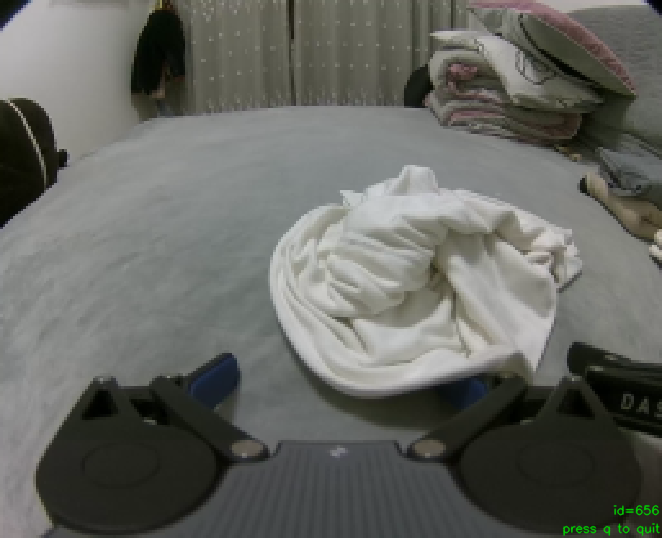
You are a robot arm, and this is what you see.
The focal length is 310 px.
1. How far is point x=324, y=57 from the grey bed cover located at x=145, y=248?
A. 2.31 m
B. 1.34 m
A
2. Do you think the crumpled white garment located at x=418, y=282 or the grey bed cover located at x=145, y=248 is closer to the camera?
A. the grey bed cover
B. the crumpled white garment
B
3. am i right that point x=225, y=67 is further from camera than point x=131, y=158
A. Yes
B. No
A
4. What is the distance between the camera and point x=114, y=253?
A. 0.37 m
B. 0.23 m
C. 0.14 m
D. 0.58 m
B
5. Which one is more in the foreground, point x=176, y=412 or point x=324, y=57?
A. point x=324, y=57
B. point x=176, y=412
B
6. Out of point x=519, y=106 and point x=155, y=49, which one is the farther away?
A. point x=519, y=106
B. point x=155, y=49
B
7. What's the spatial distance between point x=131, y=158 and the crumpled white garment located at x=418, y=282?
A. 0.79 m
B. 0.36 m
A
